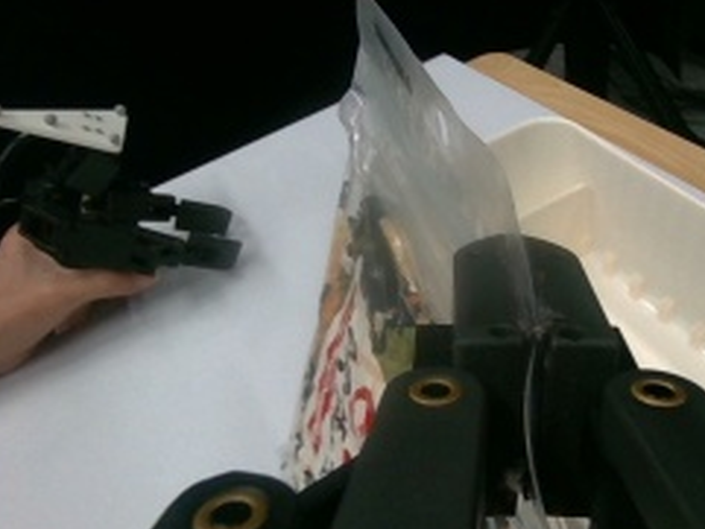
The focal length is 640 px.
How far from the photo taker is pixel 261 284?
18.89 inches

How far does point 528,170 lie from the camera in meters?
0.395

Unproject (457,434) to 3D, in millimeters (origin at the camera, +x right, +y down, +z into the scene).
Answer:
(11, 18, 66)

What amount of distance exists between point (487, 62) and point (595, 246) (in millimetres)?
347

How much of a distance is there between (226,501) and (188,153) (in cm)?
135.9

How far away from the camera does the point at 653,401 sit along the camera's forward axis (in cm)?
6.7

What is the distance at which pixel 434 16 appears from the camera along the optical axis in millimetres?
1419

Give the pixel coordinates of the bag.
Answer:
[413,206]

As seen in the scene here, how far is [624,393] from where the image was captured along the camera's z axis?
0.069 metres

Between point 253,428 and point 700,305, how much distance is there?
26.6 cm

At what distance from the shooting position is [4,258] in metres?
0.461

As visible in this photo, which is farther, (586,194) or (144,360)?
(144,360)

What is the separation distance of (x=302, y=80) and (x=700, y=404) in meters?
1.375

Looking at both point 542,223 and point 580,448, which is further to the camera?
point 542,223

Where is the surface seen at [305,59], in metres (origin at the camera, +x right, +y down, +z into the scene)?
(-0.092, -0.425, 1.346)

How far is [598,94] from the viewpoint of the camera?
1582 millimetres

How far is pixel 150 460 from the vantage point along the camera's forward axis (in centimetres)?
39.2

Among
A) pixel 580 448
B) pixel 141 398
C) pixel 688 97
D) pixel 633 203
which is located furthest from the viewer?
pixel 688 97
